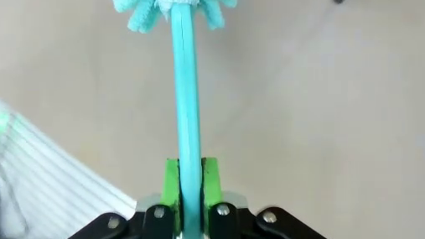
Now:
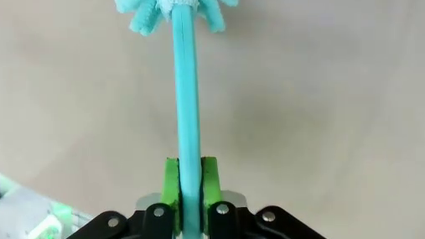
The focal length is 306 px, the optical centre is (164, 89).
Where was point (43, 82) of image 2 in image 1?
[29, 0]
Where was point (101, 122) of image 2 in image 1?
[59, 42]
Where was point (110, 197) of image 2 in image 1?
[43, 102]
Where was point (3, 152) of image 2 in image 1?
out of view
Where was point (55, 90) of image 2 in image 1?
[36, 9]
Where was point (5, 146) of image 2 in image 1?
out of view
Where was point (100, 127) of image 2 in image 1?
[57, 45]
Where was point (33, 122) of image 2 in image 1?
[9, 29]
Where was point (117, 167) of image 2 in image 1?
[57, 79]
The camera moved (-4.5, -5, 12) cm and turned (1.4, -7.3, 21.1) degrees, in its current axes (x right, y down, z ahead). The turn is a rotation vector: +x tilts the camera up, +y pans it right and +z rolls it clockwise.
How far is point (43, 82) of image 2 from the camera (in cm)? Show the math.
In image 1: (29, 0)
Lens distortion: too large to triangulate
Estimated depth ~ 40.7 cm
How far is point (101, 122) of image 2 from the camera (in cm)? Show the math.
In image 1: (59, 42)
Lens distortion: too large to triangulate
Estimated depth ~ 37.3 cm
